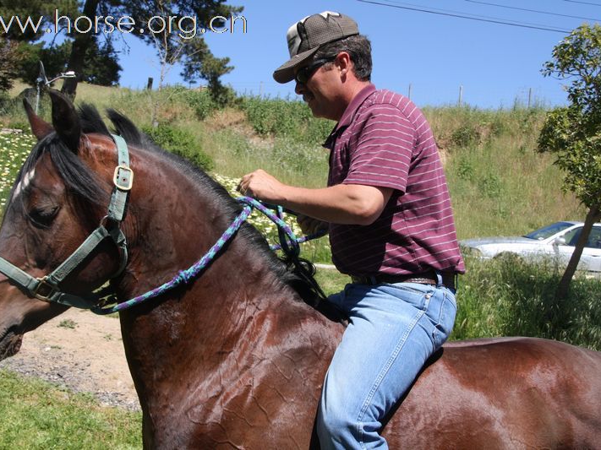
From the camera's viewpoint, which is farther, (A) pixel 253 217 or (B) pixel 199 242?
(A) pixel 253 217

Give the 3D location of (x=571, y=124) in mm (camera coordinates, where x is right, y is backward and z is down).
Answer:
(3447, -7297, -1278)

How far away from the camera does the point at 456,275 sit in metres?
2.41

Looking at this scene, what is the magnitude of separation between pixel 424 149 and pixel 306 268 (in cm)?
74

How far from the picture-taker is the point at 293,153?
82.4 ft

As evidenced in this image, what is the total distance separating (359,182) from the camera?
1.98m

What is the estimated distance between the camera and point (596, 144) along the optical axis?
6738 mm

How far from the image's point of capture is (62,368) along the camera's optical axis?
5517 mm

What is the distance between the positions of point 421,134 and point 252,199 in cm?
70

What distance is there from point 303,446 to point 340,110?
1.33 metres

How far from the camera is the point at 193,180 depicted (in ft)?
7.21

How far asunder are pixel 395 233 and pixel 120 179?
1.02 m

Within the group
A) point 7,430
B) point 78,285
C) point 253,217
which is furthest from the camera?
point 253,217

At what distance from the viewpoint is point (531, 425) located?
2231 mm

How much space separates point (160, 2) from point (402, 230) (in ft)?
83.8

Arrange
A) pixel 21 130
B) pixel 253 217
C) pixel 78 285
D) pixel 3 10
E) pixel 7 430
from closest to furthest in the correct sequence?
pixel 78 285, pixel 7 430, pixel 253 217, pixel 21 130, pixel 3 10

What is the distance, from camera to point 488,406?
221cm

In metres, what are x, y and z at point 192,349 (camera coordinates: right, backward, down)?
(-0.39, -2.08, 0.46)

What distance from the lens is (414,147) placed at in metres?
2.16

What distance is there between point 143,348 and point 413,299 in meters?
1.02

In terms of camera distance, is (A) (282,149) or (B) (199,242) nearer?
(B) (199,242)

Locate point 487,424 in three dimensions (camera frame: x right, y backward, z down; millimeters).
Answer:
(709, -2176, 757)

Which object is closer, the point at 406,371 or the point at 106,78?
the point at 406,371
